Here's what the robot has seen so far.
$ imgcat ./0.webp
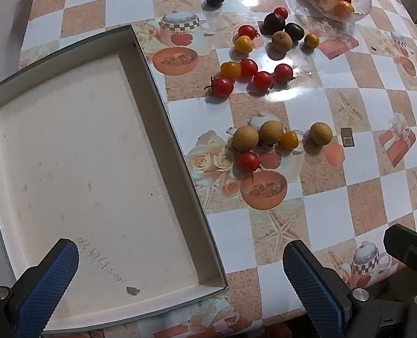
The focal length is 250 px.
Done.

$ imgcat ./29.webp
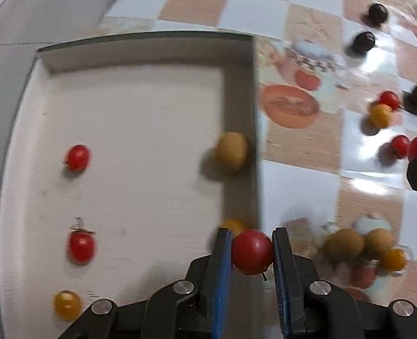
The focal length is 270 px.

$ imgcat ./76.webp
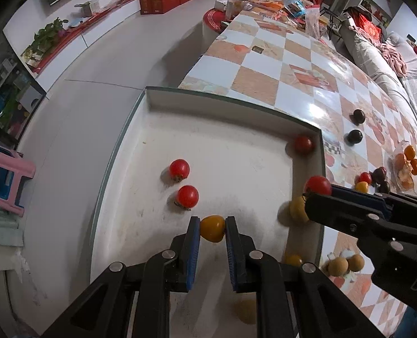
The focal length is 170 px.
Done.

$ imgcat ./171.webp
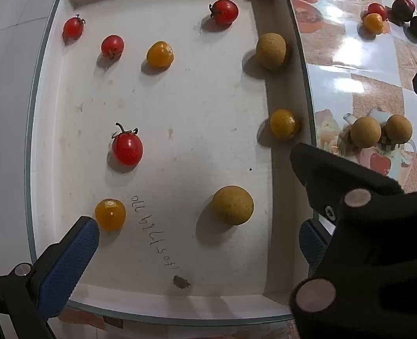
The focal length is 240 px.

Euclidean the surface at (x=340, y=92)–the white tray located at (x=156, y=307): 22.8 centimetres
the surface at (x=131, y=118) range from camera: 17.6 centimetres
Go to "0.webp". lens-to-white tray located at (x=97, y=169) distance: 23.2 centimetres
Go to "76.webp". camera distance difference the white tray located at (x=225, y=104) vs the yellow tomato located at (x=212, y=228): 6.2 centimetres
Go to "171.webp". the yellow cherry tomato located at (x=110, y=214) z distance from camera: 15.6 centimetres
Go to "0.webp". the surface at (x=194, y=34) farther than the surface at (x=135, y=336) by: 6.0 centimetres
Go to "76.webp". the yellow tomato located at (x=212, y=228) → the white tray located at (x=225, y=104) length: 12.7 centimetres
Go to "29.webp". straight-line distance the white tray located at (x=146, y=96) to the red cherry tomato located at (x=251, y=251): 16.3 centimetres
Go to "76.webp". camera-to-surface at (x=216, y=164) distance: 17.7 centimetres
